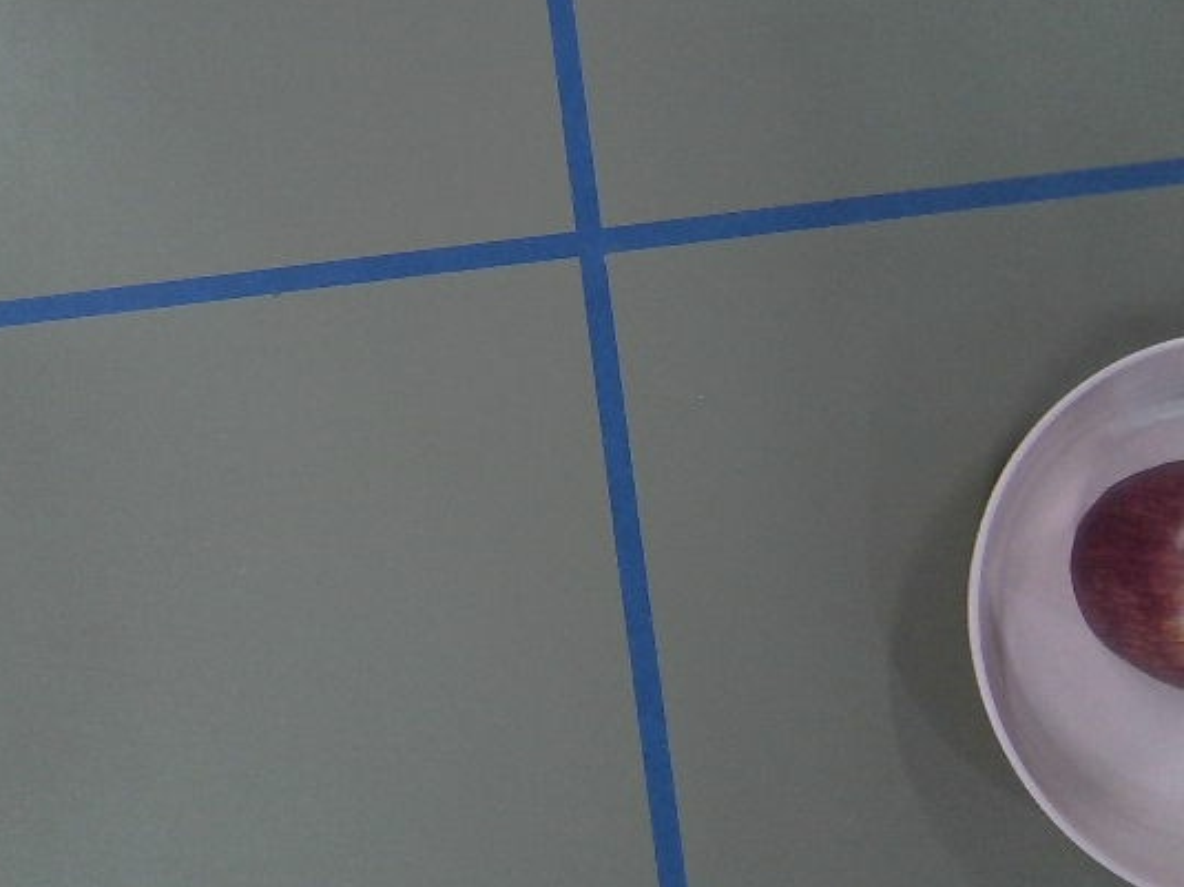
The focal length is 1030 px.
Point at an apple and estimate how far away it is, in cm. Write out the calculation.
Pixel: (1127, 554)
Edges: (1127, 478), (1127, 660)
Size in pixels = 660 - 478 = 182 px
Physical size ≈ 6.0 cm
Distance = focal length * physical size / size in pixels = 1030 * 6.0 / 182 = 34.0 cm
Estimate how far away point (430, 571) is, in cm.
38.3
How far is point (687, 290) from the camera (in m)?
0.388
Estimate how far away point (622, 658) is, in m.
0.379
